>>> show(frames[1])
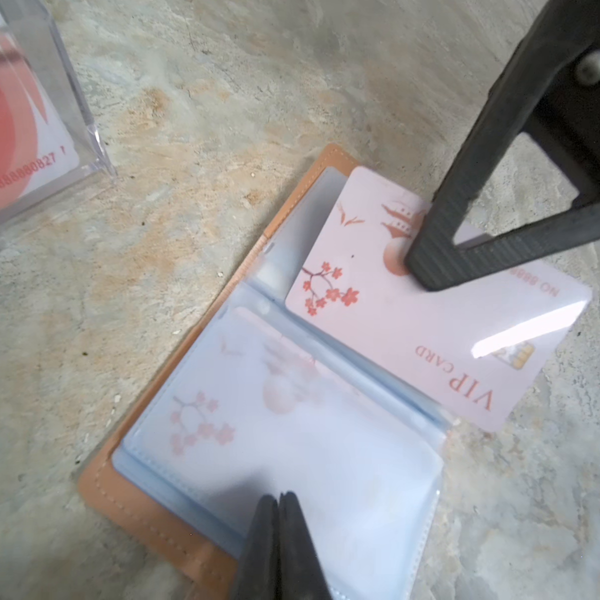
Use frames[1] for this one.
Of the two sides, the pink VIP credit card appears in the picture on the right.
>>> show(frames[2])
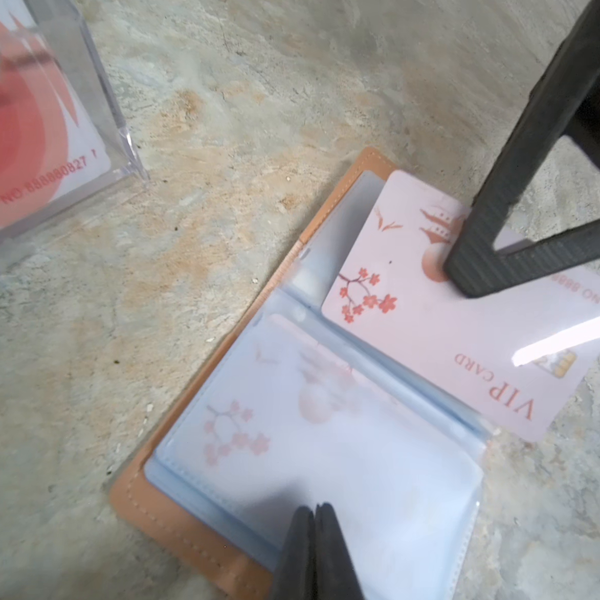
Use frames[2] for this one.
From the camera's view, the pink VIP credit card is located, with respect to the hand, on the right.
